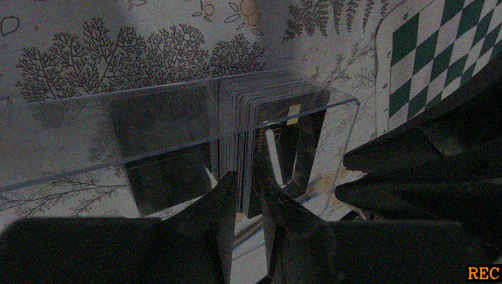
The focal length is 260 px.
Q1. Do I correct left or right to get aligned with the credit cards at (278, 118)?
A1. Right.

